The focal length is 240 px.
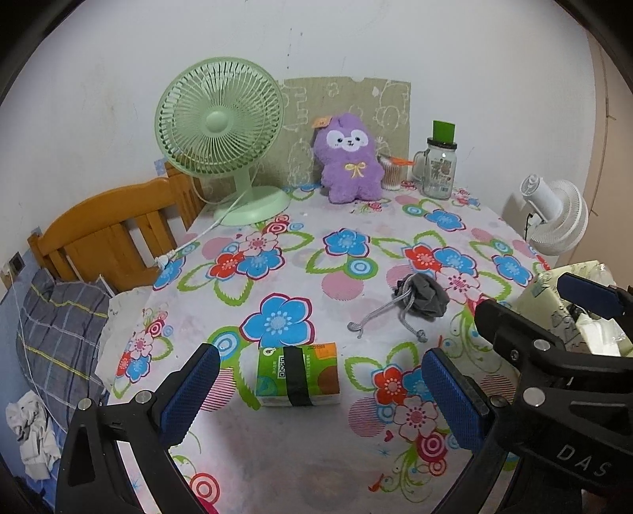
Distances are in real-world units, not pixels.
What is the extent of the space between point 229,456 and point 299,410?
0.260 feet

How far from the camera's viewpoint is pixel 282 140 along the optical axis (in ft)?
1.743

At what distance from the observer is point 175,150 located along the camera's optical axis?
0.316m

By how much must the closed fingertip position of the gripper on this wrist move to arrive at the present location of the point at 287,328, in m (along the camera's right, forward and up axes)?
(-0.035, 0.137, -0.023)

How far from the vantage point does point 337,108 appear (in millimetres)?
489

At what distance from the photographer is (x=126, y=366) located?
0.221m

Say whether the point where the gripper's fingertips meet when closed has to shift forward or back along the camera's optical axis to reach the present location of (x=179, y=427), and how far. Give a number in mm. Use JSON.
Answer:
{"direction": "back", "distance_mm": 65}

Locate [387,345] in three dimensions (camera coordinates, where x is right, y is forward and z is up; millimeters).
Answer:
(72, 241, -73)

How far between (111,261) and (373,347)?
879mm

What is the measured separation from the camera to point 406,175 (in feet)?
2.009

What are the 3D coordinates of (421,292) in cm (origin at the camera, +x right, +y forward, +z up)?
(10.2, 22.8, -1.6)

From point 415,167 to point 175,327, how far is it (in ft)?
1.976

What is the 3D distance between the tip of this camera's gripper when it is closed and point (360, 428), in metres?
0.113

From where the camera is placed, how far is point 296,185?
612mm

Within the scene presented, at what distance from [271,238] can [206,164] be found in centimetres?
17.4

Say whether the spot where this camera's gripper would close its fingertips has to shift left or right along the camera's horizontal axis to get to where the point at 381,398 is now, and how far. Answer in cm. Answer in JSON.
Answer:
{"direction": "right", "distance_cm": 5.7}

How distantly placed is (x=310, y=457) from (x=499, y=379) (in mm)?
203

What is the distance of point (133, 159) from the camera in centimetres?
47.2

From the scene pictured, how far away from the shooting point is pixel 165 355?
23.9 cm

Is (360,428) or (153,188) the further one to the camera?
(153,188)

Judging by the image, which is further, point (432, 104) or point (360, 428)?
point (432, 104)

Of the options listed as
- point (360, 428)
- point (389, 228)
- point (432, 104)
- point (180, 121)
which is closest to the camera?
point (360, 428)

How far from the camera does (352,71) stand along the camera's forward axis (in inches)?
16.78

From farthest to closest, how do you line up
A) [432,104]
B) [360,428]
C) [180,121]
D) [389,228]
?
1. [432,104]
2. [389,228]
3. [180,121]
4. [360,428]

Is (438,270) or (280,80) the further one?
(280,80)

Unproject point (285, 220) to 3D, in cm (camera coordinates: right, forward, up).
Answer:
(-6.5, 46.0, 10.8)

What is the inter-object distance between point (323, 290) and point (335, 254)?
79 mm
